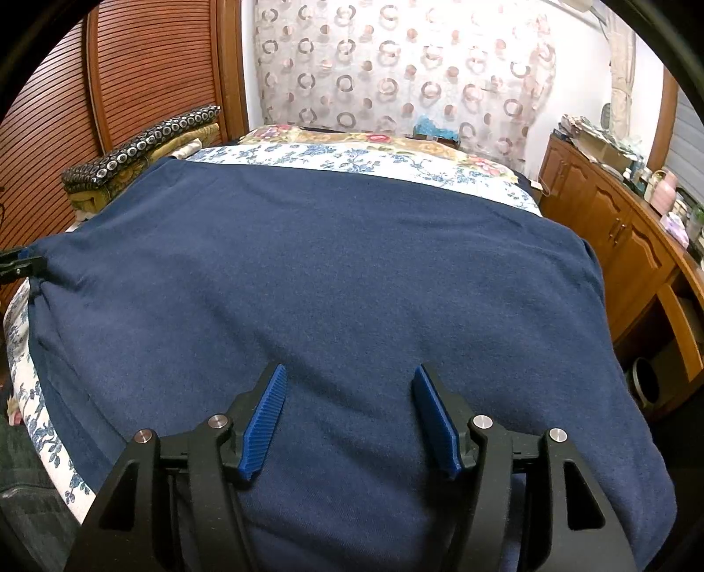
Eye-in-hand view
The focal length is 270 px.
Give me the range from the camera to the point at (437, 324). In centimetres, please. roughly 13.4 cm
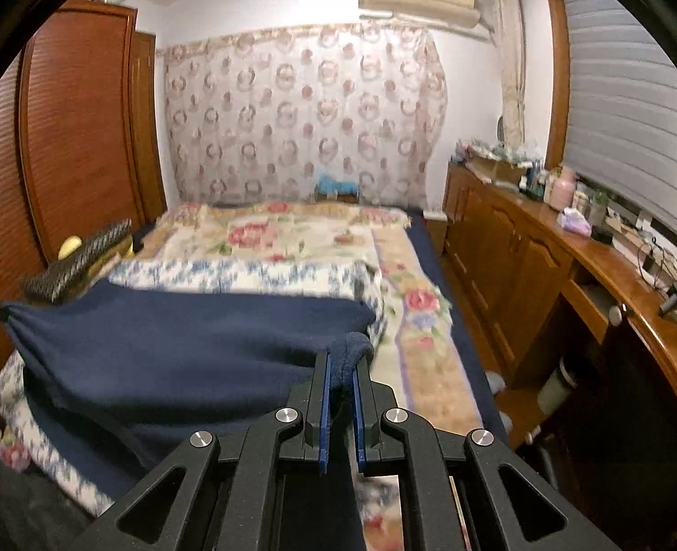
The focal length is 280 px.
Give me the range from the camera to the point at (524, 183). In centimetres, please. roughly 134.9 cm
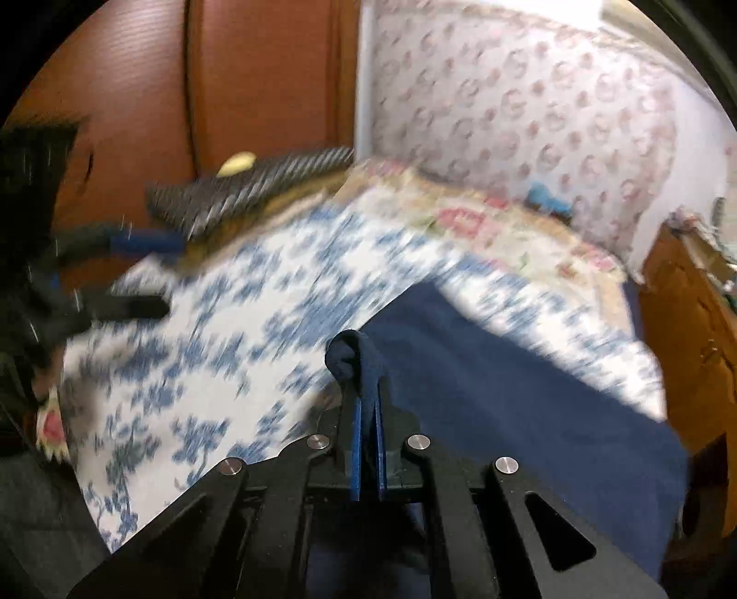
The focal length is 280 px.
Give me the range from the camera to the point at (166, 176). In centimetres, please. roughly 62.6 cm
